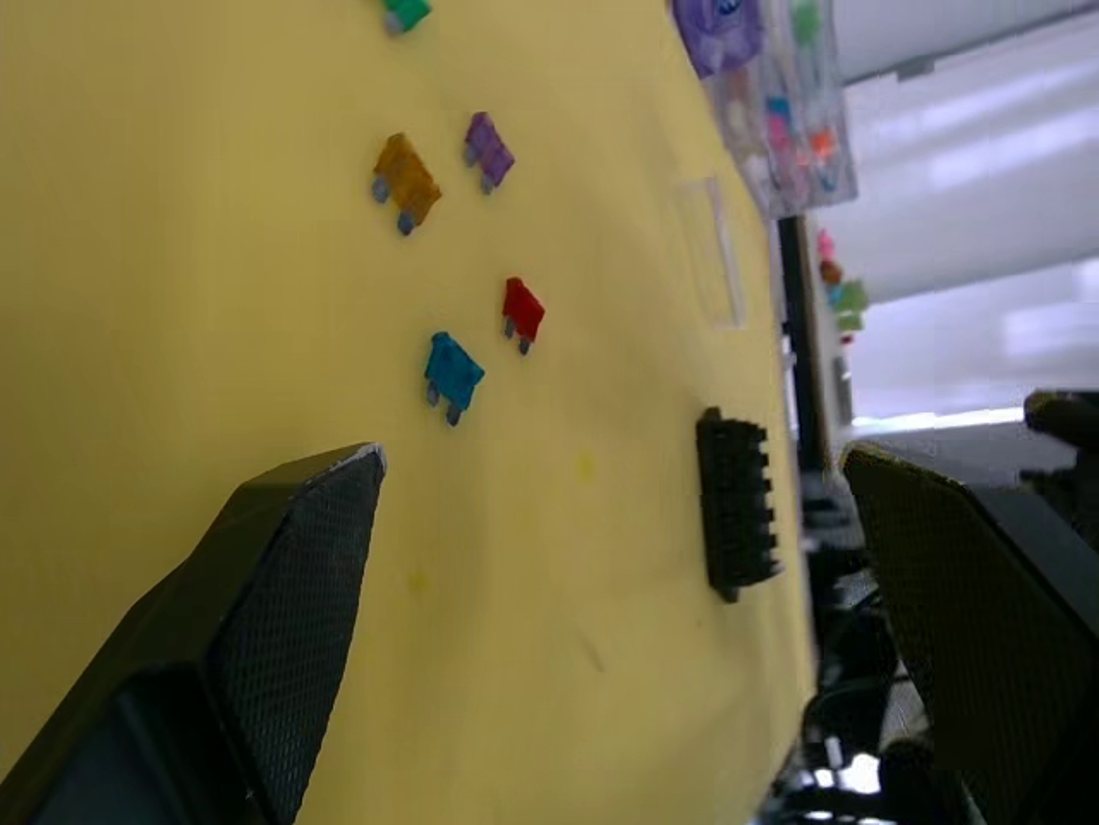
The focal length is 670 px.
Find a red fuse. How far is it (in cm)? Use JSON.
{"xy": [524, 313], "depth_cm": 20.2}
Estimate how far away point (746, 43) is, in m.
0.559
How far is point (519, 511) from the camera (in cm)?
18.5
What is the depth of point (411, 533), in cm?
14.2
